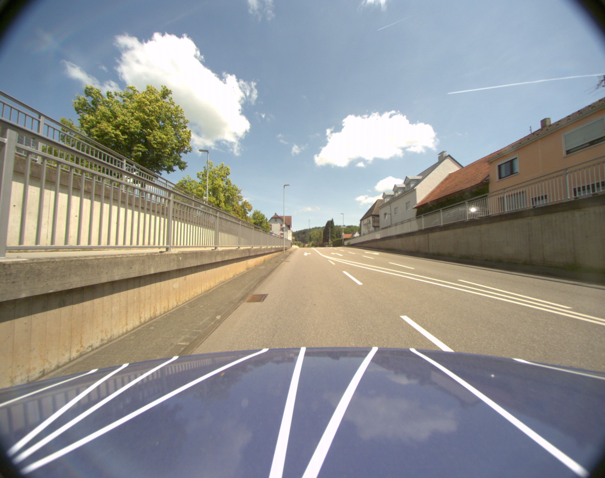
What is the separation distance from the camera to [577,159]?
13.2 m

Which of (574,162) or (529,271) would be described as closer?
(529,271)

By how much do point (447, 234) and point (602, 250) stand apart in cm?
770

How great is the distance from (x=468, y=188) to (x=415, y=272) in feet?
55.6

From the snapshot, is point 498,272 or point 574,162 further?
point 574,162

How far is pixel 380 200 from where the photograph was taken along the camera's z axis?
5193 centimetres

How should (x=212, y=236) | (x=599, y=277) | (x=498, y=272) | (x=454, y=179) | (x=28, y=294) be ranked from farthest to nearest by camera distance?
1. (x=454, y=179)
2. (x=498, y=272)
3. (x=599, y=277)
4. (x=212, y=236)
5. (x=28, y=294)

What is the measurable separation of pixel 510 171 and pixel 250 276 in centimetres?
2225

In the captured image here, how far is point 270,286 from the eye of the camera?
309 inches

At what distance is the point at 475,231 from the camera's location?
12263mm

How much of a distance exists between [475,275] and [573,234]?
3349mm

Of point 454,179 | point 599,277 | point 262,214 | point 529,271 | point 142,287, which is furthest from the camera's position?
point 262,214

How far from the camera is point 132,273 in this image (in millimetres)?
3256

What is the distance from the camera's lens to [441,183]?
30.8m

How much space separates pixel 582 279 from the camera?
699cm

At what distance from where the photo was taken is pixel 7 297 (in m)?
1.88

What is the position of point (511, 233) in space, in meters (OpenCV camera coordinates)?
(9.88, -0.38, 10.08)

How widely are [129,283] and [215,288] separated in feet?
11.3

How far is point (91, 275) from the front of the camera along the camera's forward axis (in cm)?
264

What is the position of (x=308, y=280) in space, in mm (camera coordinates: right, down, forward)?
(197, 1628, 8866)

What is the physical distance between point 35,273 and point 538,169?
80.6 ft

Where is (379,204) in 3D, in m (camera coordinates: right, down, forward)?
(18.07, -8.79, 50.75)

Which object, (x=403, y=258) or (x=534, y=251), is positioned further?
(x=403, y=258)
